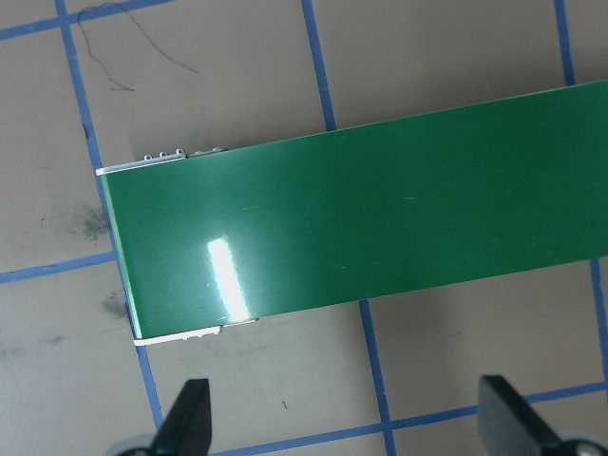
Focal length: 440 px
What distance separates pixel (545, 259) from the camera? (Unit: cm) A rough figure will do.
Estimated at 39 cm.
i need the depth for pixel (593, 32)
(Unit: cm) A rough figure will do.
43 cm, roughly.
Report the point-to-point distance between pixel (213, 173) and pixel (545, 259). (Unit: cm) A rough figure will do.
They're about 30 cm apart.
Give me the difference in range between pixel (382, 92) and pixel (213, 173), the first being farther. (Unit: cm) A rough figure will do.
The gap is 6 cm.
Determine whether pixel (215, 158) is positioned at a distance of less than 20 cm from the camera. Write 1 for yes and 0 for no.
0
In this picture, how far from the camera is pixel (88, 401)? (Unit: cm) A rough figure will do.
Looks like 48 cm.
